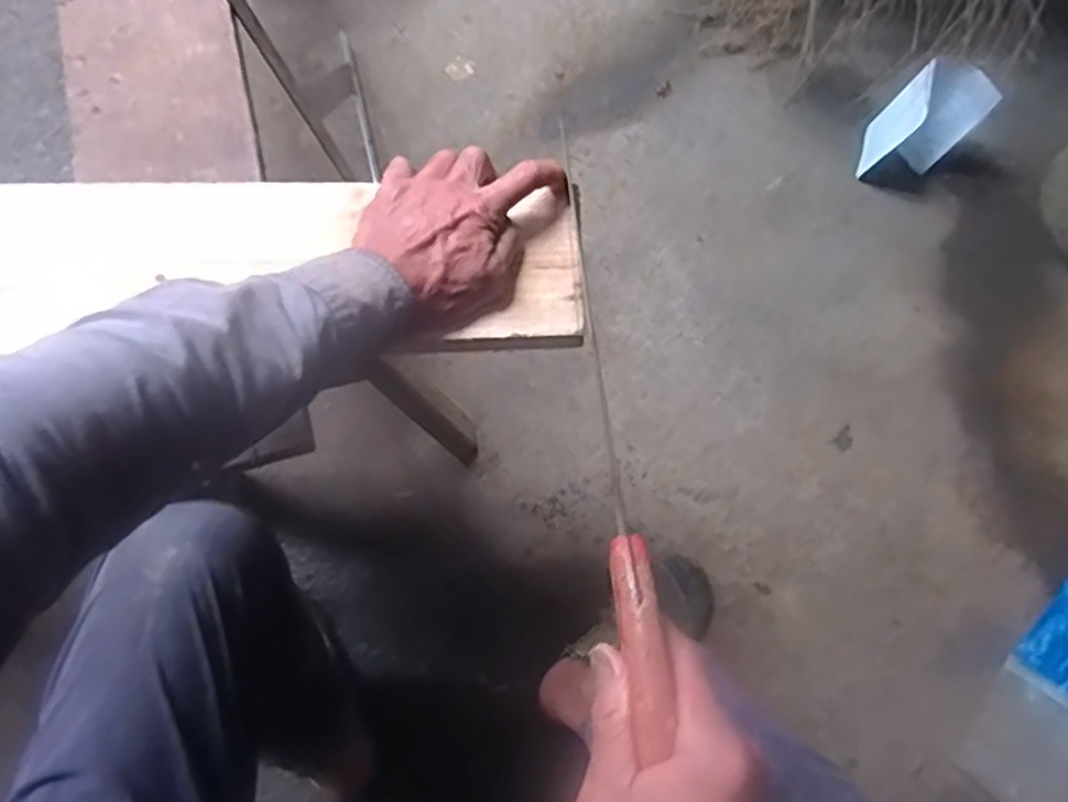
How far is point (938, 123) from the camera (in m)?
0.94
